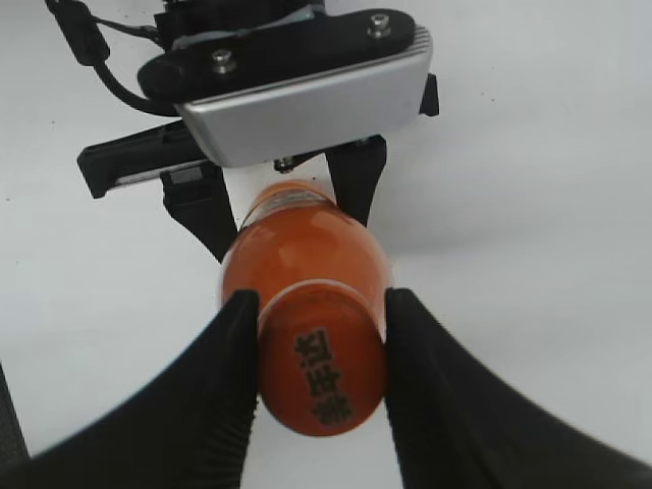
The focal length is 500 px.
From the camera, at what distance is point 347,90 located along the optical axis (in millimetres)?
141

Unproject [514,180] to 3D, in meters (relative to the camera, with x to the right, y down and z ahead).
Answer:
(0.133, -0.032, 0.359)

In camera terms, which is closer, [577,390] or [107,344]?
[107,344]

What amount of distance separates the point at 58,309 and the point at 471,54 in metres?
0.325

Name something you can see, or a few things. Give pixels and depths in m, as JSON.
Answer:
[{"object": "cap", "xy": [321, 357], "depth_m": 0.108}]

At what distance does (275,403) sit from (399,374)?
29 millimetres

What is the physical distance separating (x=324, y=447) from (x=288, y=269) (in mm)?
265

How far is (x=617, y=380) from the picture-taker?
38.3cm

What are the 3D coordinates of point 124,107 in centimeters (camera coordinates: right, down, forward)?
(-13.0, -7.5, 32.1)

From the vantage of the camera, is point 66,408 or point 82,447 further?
point 66,408

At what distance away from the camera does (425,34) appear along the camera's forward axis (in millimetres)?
146

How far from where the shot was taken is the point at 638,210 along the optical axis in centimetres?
37.1

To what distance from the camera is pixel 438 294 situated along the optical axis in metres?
0.361

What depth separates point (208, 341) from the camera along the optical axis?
0.093m

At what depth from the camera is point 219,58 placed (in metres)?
0.137

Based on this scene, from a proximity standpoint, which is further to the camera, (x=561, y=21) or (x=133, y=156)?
(x=561, y=21)

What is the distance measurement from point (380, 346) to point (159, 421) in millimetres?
56

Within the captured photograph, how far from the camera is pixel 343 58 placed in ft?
0.456
